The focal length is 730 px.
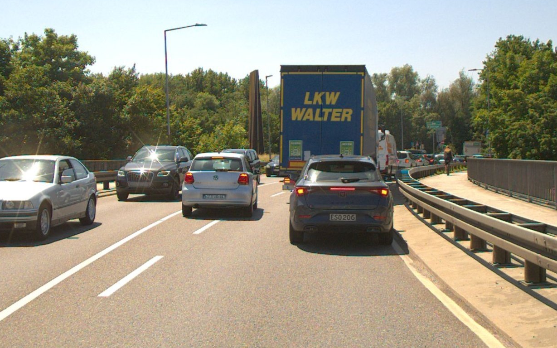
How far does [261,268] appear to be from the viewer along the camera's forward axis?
9522mm

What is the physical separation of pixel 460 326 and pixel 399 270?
9.98 feet

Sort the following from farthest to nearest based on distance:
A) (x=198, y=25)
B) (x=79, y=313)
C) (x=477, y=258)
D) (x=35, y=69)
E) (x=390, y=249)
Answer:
1. (x=198, y=25)
2. (x=35, y=69)
3. (x=390, y=249)
4. (x=477, y=258)
5. (x=79, y=313)

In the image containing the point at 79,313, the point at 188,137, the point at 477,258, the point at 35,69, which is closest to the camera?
the point at 79,313

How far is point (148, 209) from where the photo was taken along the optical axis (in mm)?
18642

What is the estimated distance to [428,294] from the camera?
7.94 m

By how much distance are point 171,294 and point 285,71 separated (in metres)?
15.1

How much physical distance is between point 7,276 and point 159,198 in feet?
47.4

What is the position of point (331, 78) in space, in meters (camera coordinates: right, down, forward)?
(1.60, -2.75, 22.05)

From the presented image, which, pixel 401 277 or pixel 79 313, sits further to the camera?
pixel 401 277

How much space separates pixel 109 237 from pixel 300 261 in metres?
4.01

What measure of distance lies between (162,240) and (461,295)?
6.02 m

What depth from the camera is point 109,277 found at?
28.6 feet

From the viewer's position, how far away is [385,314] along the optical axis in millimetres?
6954

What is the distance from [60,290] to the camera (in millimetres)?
7906

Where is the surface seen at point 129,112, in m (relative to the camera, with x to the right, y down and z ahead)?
(-8.91, -3.52, 43.57)

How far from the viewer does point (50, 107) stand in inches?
1659

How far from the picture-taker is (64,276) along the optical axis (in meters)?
8.76

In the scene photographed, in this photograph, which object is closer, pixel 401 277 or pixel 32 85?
pixel 401 277

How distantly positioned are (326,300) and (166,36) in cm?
3827

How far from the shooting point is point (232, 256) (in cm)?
1064

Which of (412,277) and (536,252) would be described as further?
(412,277)

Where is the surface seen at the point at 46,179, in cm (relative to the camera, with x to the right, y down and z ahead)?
(-419, 9, 1312)
